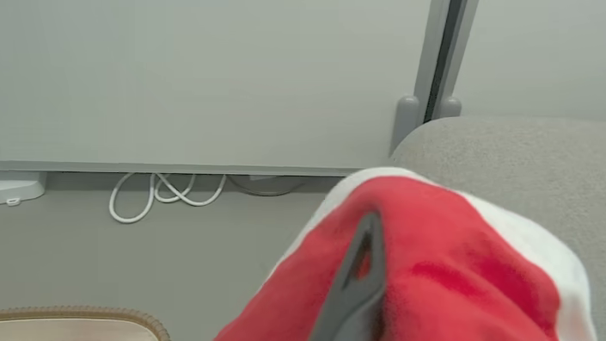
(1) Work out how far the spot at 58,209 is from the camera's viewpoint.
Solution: It's roughly 0.835 m from the lens.
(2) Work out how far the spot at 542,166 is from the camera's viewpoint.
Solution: It's roughly 0.353 m from the lens.
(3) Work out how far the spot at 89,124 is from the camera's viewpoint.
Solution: It's roughly 0.769 m from the lens.
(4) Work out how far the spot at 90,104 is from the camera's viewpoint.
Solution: It's roughly 0.745 m from the lens.
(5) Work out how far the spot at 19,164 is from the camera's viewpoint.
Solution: It's roughly 0.818 m from the lens.
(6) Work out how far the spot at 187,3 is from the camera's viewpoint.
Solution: It's roughly 0.646 m from the lens.
